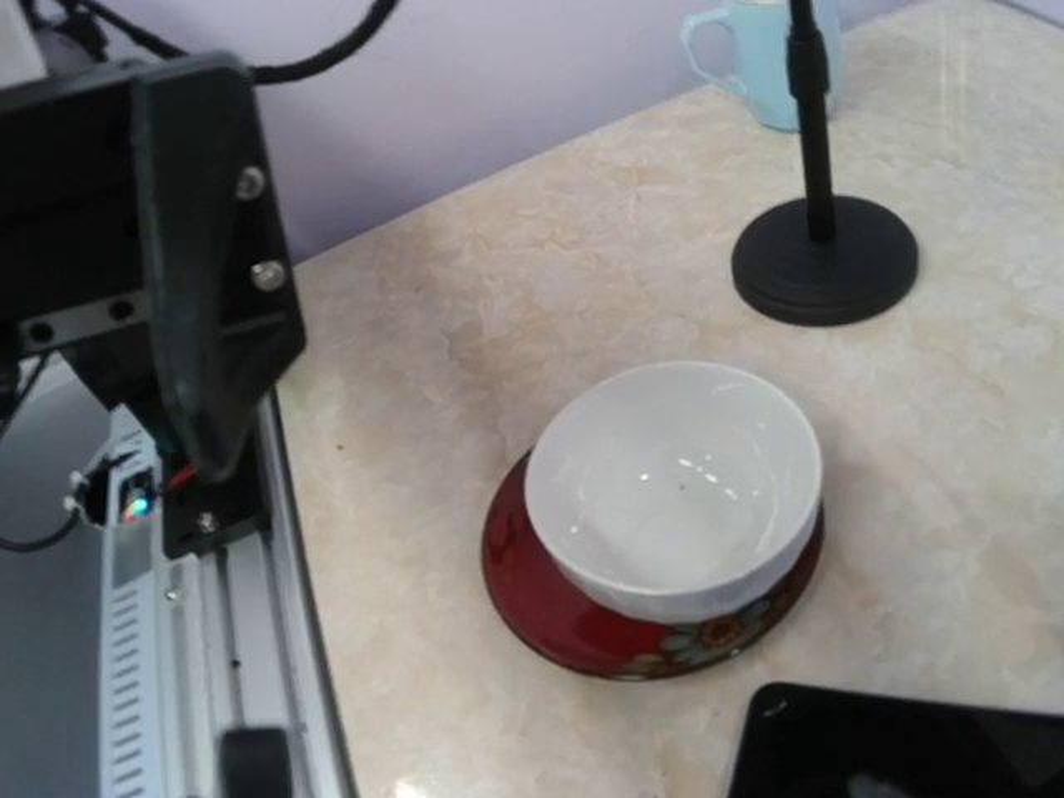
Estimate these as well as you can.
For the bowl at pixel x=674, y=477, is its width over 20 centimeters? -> no
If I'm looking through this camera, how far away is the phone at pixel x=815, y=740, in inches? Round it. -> ~12 inches
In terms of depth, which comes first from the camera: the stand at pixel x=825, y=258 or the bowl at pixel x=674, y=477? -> the bowl
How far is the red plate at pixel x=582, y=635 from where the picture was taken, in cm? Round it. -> ~35 centimeters
